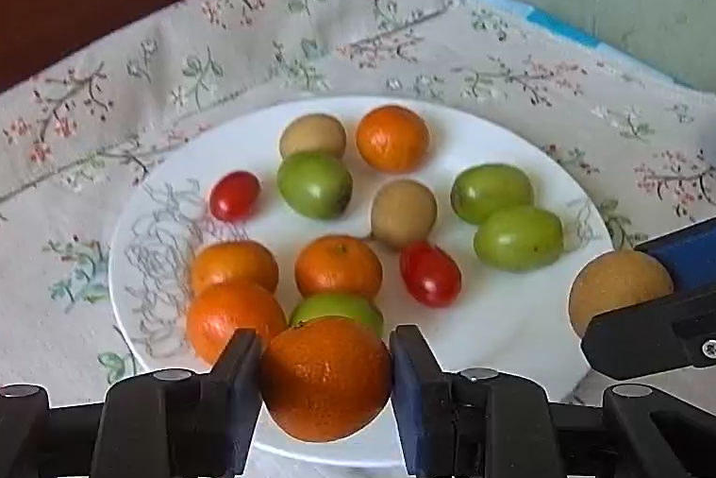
[request] Down or up in the picture: which way must the green fruit located at (517,240) go to end up at the white plate located at (507,321)?
[reply] down
[request] With fingers that open to 0.02 m, is the green fruit located at (517,240) too wide for the gripper to close around it? (Y/N)
[reply] Y
